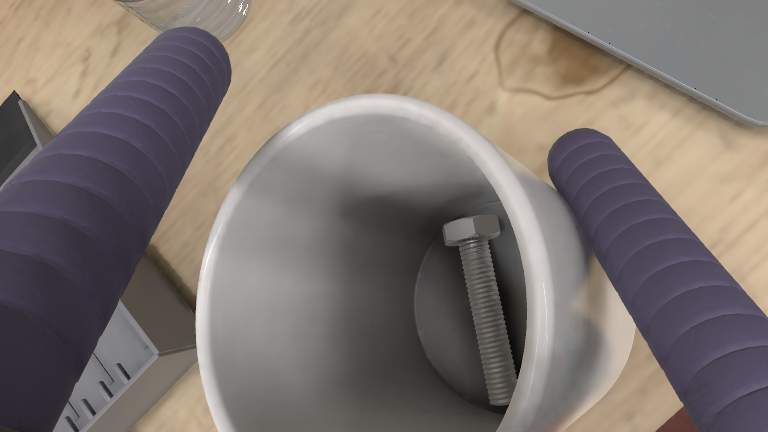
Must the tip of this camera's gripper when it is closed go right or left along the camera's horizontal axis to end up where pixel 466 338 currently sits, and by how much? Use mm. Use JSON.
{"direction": "right", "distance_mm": 31}

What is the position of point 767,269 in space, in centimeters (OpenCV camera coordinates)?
(16.9, 2.4, 23.2)

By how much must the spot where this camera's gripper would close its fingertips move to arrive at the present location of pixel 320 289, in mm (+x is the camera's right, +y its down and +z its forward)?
(-14, 26, 6)

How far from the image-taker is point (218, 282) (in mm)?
119

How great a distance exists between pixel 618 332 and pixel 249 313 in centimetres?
8.8

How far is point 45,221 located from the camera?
0.053 meters

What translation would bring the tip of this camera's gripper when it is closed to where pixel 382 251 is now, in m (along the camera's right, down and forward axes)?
(0.003, 0.017, 0.026)

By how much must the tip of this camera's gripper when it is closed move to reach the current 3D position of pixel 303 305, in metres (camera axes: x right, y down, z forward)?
(-0.018, 0.030, 0.001)

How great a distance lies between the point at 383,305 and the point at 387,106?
0.091 meters

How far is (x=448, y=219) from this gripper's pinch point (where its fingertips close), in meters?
0.049

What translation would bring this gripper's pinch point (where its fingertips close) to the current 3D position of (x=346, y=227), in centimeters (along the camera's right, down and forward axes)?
(-0.7, 0.9, 0.8)

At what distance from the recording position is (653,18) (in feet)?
0.778

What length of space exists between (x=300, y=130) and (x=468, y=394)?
0.357ft

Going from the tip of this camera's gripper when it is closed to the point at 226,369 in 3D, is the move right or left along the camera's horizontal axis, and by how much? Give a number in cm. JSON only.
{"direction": "left", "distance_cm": 3.1}

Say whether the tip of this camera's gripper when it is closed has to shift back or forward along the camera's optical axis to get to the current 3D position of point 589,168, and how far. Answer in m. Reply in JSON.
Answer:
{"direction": "back", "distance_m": 0.028}

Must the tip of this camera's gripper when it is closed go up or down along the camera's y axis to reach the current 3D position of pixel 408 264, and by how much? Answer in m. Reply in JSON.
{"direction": "down", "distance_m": 0.022}

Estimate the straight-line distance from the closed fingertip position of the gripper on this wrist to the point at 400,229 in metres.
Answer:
0.030

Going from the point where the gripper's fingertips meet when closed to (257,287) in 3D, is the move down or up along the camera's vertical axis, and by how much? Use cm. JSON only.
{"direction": "down", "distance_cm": 2.3}

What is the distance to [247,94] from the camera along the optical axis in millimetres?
301

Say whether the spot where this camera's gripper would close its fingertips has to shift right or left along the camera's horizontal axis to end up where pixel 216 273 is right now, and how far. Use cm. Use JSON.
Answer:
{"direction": "left", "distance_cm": 3.4}
